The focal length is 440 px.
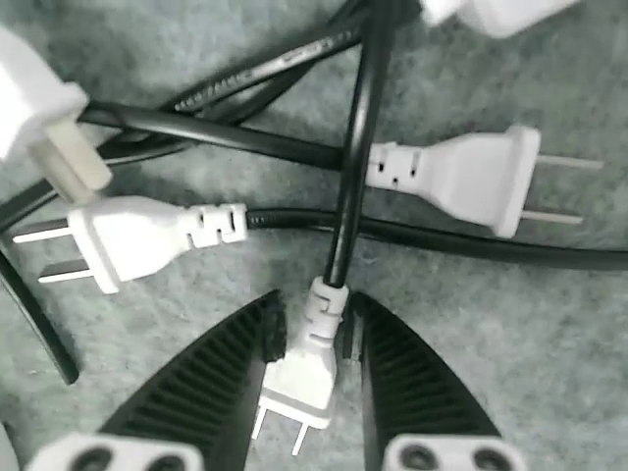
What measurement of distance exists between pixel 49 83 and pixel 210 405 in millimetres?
75

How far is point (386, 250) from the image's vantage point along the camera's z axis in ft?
0.399

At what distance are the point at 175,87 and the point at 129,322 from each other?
0.234ft

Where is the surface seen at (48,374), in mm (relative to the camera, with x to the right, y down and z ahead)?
(-86, 47, 148)

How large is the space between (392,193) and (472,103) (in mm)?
29

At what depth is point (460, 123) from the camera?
108 millimetres

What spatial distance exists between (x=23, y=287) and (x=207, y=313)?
56 mm

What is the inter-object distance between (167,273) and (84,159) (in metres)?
0.041

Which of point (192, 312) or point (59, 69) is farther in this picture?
point (192, 312)

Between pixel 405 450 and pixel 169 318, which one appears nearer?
pixel 405 450

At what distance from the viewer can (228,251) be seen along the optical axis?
126mm

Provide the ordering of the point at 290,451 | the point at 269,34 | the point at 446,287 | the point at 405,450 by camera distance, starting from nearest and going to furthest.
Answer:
the point at 405,450, the point at 269,34, the point at 446,287, the point at 290,451

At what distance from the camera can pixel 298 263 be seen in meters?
0.125

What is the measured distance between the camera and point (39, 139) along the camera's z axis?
0.101 meters

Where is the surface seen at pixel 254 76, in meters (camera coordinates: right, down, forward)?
(-0.013, -0.036, 0.105)

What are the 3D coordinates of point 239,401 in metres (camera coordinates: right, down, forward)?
(-0.014, 0.035, 0.092)

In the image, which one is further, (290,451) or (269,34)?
(290,451)

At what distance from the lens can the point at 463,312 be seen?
0.413ft

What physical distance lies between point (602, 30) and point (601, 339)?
0.082m

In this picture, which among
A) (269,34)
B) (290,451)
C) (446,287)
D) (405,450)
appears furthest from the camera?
(290,451)

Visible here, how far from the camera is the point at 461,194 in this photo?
0.107 metres

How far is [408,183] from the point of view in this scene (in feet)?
0.360

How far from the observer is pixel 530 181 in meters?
0.112
